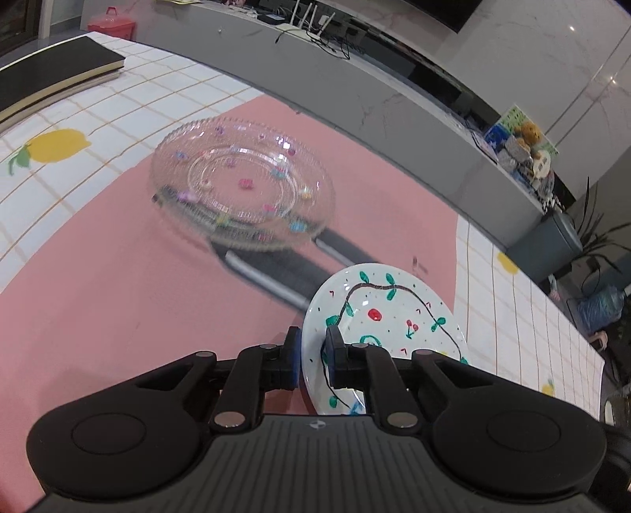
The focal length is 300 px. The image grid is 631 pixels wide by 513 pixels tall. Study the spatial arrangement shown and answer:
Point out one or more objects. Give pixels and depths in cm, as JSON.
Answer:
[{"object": "painted plate", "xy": [389, 311], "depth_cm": 20.0}, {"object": "dark rack", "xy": [284, 272], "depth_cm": 19.5}, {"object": "pink mat", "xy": [98, 299], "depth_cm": 13.0}, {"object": "long grey console", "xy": [394, 103], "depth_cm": 108.9}]

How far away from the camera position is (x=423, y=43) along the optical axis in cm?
103.4

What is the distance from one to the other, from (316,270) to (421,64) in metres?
1.455

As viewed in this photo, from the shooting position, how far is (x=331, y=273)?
21.0 cm

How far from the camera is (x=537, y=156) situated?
1116mm

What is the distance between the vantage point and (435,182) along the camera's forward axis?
4.201 ft

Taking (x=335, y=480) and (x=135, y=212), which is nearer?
(x=335, y=480)

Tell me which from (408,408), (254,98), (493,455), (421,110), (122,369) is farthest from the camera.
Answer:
(421,110)

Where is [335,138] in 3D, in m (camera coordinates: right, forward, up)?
(0.023, 0.326, 0.147)

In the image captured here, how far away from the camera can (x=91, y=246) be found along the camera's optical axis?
14.2 centimetres

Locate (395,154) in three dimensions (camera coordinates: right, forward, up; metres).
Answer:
(0.363, 1.255, 0.501)

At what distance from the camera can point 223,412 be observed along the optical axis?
61mm

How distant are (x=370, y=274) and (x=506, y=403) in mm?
152

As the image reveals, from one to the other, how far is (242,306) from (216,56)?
4.783 ft

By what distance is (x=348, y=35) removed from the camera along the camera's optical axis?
3.588ft

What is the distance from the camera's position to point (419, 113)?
108.6 centimetres

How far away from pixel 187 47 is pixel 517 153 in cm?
173.0

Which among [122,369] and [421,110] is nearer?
[122,369]
